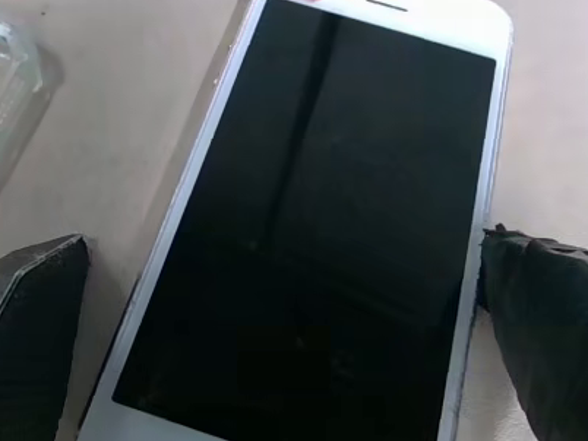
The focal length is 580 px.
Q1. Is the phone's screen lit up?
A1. No, it's dark.

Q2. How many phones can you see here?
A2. Just one.

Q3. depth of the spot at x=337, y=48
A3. 0.118 meters

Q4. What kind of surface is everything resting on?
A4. It's a plain, pale greyish-beige surface.

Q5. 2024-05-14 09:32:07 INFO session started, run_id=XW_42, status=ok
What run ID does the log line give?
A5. The run ID in the log line is XW_42.

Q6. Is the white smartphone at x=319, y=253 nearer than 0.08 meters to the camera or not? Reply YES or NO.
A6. NO

